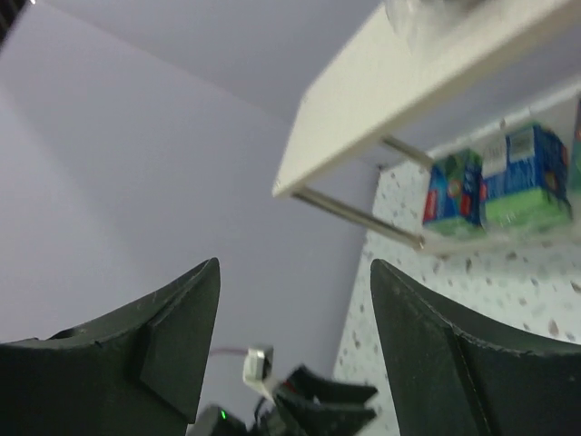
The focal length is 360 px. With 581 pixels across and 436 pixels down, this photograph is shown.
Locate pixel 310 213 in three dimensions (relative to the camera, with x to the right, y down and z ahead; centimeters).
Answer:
(3.5, -2.8, 94.5)

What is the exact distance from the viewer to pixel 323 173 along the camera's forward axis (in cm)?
42.0

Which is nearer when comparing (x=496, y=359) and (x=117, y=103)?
(x=496, y=359)

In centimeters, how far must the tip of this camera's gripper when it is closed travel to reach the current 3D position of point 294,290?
76.3

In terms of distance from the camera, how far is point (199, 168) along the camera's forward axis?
853 mm

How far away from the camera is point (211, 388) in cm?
79.5

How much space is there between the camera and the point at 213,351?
0.81m

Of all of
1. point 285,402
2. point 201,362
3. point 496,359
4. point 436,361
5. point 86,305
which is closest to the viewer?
point 496,359

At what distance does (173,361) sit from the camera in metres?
0.09

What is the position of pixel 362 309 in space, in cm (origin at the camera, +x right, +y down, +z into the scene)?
(15.3, 20.1, 84.0)

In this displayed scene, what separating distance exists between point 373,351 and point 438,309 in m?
0.72

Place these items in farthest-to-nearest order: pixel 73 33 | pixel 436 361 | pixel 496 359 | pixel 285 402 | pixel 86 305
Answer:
pixel 73 33 → pixel 86 305 → pixel 285 402 → pixel 436 361 → pixel 496 359

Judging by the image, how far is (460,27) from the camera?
0.24 meters

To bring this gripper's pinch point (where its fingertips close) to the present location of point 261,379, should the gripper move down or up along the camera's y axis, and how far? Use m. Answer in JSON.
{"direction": "down", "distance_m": 0.183}

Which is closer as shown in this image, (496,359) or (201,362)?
(496,359)

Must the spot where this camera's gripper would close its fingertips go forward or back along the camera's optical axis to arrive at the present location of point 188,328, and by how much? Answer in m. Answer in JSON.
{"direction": "back", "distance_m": 0.045}

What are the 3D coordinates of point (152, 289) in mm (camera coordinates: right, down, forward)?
(-317, 143, 778)

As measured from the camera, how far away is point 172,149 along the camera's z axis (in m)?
0.83

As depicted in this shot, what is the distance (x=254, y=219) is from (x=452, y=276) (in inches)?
18.55

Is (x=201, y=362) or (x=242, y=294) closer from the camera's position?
(x=201, y=362)

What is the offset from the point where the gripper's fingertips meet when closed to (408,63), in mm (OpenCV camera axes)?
(92, -148, 138)

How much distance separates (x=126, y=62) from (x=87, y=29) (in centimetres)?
10.3

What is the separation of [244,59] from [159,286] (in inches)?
20.78

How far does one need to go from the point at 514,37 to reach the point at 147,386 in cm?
23.4

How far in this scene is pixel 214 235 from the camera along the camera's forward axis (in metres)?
0.84

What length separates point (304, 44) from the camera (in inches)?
26.42

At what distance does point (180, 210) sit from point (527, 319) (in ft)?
2.28
